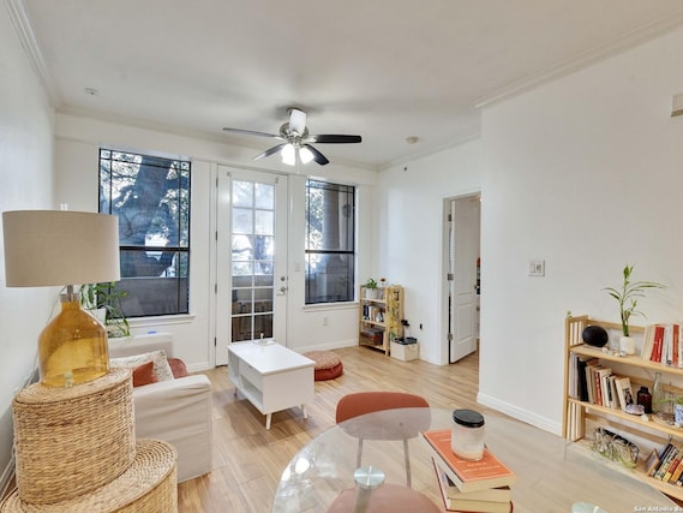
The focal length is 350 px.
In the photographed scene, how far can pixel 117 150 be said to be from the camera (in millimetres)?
3859

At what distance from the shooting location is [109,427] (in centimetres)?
147

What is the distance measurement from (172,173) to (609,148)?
13.9 ft

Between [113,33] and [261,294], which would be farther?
[261,294]

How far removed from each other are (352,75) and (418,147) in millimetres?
1923

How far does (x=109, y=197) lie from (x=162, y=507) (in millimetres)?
3359

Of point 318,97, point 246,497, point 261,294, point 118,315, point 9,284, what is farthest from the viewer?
point 261,294

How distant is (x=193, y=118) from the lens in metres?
3.68

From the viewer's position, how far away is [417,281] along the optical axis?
186 inches

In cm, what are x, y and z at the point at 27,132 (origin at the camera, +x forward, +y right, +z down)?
(243, -210, -83)

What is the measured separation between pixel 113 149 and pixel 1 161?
6.92 feet

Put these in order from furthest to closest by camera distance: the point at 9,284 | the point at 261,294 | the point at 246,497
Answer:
the point at 261,294 → the point at 246,497 → the point at 9,284

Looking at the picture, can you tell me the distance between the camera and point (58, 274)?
1.38 m

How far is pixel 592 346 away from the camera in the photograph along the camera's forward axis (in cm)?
228

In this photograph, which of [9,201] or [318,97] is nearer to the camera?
[9,201]

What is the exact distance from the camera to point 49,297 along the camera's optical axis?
3269 mm

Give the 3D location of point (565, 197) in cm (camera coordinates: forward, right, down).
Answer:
(255, 166, -43)

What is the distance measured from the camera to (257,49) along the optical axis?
2.44 m

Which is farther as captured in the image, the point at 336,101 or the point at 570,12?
the point at 336,101

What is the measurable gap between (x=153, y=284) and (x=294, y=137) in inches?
91.2

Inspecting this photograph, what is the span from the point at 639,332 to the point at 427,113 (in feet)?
8.17

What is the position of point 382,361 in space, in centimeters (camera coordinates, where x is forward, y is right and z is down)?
(458, 54, 136)

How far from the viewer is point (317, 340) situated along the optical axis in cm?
506
